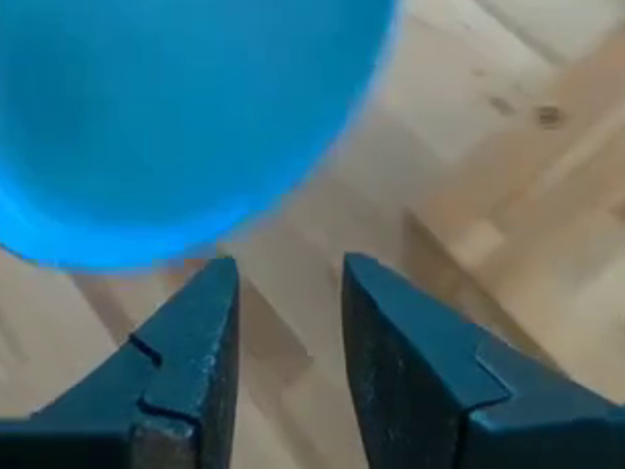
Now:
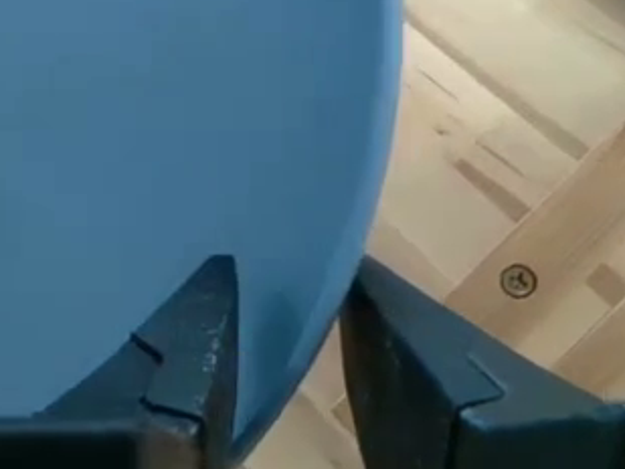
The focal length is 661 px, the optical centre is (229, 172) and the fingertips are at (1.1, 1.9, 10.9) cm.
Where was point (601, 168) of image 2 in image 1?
[612, 41]
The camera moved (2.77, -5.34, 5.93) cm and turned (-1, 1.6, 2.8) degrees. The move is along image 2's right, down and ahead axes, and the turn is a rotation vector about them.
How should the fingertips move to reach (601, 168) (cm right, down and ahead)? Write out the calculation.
Match in image 1: (612, 41)
Lens distortion: small
With the camera's turn undone = (612, 41) rotated by (1, -1.6, -2.8) degrees = (582, 13)
Disparity in y = 13 − 168 = -155 px
Pixels from centre = 13 − 172 = -159 px
Depth = (focal length × move down − pixels from centre × move ahead) / disparity = (661 × (-5.34) − (-159) × 5.93) / (-155) = (-3529.74 − (-942.87)) / (-155) = -2586.87 / (-155) = 16.7 cm
Right of the camera = (x − centre x) × depth / focal length = (601 − 229) × 16.7 / 661 = 9.4 cm
Down from the camera = (y − centre y) × depth / focal length = (168 − 172) × 16.7 / 661 = -0.1 cm
From the fingertips = (right, down, depth) − fingertips = (9.4, -0.1, 16.7) − (1.1, 1.9, 10.9) = (8.3, -2.0, 5.8) cm
Between the fingers? no
